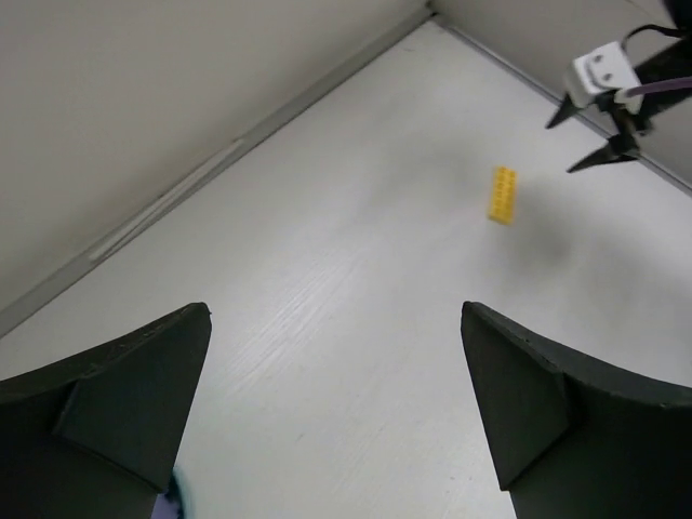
Prompt: Depth-wise, which is further back, the spot at pixel (195,110) or the spot at pixel (638,302)? Reply in plain English.
Response: I'd go with the spot at pixel (638,302).

Prompt: Determine the distance from the spot at pixel (391,116) to the spot at pixel (643,110). (in mm) Reply in plain English.
Response: approx 327 mm

Prompt: What's the range from the camera to the spot at pixel (195,108)? (in mm) Reply in plain English.
Response: Roughly 472 mm from the viewpoint.

Prompt: Find the distance between the spot at pixel (643,110) and the camera. (in mm) Reply in plain English.
Response: Roughly 421 mm from the viewpoint.

Prompt: Can you tell how far the spot at pixel (422,189) is from the camera? (in mm) Reply in plain English.
Response: Around 586 mm.

